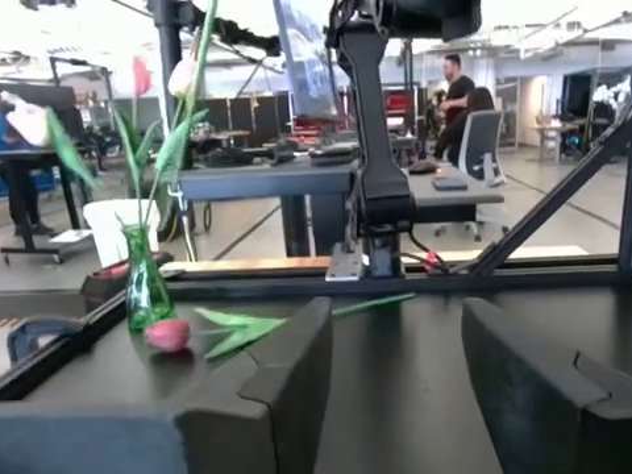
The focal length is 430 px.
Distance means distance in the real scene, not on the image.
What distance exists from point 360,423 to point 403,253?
1.022ft

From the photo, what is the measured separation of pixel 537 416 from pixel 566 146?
489.3 centimetres

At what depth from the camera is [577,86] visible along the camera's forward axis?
409.4 centimetres

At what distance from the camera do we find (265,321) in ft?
1.696

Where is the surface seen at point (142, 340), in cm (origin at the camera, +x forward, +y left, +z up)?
(52.9, 20.5, -12.3)

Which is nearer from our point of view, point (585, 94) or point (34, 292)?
point (34, 292)

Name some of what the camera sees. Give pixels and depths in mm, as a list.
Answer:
- green vase (140,279): 564 mm

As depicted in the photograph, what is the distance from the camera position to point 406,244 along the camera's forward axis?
96.3 centimetres

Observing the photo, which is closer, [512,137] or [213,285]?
[213,285]

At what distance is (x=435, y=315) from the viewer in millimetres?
514

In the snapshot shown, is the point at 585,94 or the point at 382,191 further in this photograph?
the point at 585,94

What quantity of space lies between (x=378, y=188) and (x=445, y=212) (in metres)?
0.446

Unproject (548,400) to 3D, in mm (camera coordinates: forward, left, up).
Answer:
(60, -35, -25)

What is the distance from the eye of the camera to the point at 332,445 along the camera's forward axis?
0.325m

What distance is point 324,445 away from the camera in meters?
0.326

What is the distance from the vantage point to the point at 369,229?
0.593 meters

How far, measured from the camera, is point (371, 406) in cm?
36.4

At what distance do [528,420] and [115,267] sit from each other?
2513mm
